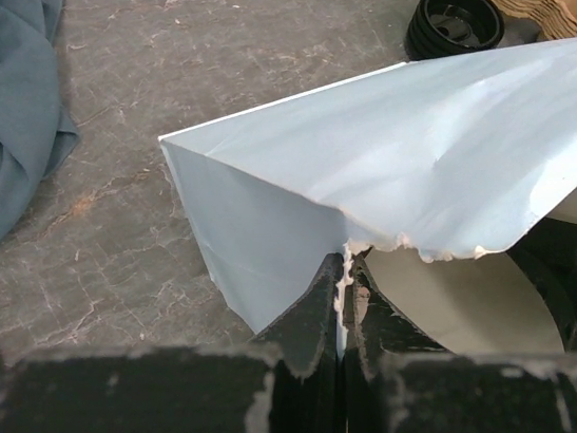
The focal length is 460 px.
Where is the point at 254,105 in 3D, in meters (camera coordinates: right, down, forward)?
(-0.028, -0.098, 0.406)

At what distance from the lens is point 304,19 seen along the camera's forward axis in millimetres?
455

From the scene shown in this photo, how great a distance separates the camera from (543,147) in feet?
0.375

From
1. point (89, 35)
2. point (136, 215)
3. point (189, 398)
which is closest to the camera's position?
point (189, 398)

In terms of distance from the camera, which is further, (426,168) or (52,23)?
(52,23)

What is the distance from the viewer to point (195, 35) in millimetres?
422

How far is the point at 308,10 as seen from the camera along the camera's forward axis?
46.0 centimetres

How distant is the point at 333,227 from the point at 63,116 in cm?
29.0

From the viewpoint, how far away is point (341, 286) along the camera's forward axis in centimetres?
11.3

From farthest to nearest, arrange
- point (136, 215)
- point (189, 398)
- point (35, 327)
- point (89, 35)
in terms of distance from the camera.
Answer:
point (89, 35)
point (136, 215)
point (35, 327)
point (189, 398)

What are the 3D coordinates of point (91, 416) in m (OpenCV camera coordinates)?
(-0.013, 0.014, 0.033)

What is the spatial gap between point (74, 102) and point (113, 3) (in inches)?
4.24

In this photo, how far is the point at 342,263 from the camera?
5.24 inches

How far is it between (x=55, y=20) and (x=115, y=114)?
0.318 ft

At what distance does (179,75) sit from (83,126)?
88mm

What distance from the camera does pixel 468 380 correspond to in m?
0.031

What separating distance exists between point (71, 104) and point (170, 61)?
0.086 m

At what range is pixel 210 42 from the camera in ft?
1.385

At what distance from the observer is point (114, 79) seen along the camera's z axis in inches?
15.37

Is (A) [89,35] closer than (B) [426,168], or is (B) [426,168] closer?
(B) [426,168]

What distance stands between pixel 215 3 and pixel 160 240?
239mm

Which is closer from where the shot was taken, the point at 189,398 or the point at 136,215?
the point at 189,398

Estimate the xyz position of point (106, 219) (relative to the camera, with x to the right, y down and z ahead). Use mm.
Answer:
(-129, 2, 347)
